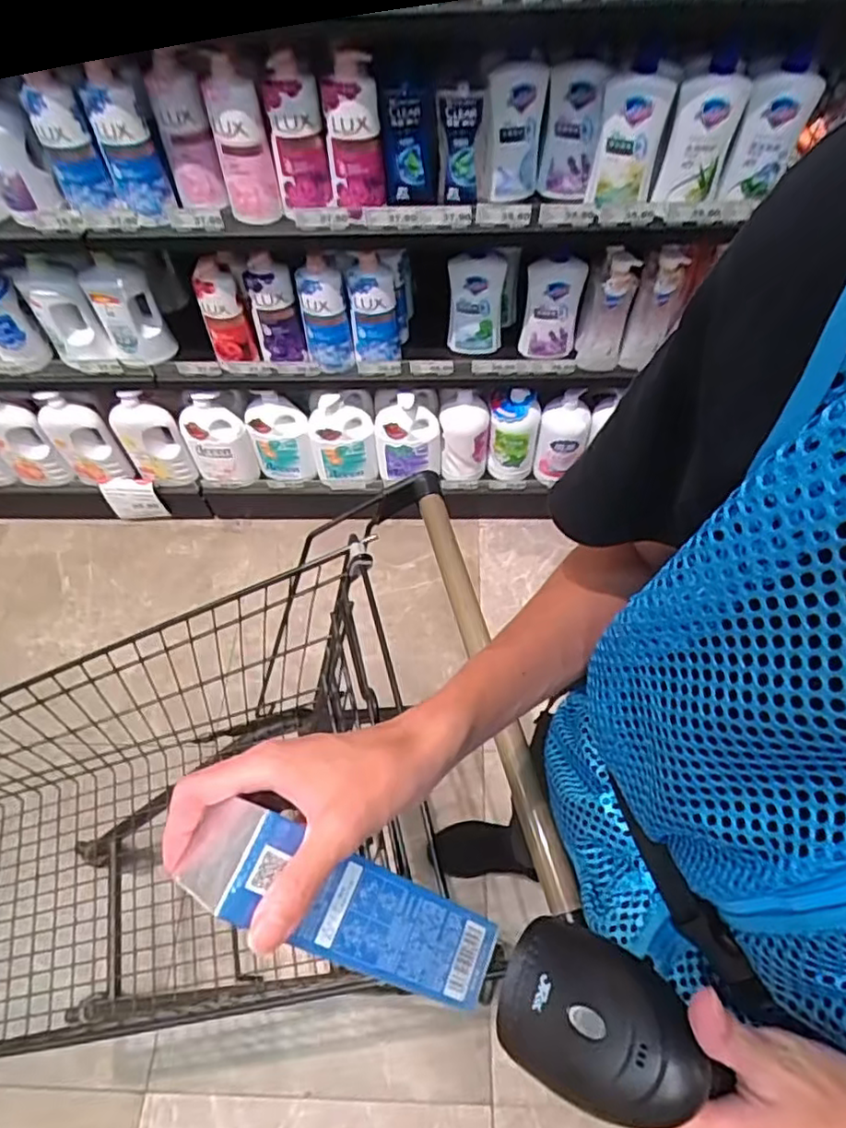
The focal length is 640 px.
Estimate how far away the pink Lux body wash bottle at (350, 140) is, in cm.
99.6
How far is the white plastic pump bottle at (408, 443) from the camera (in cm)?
152.6
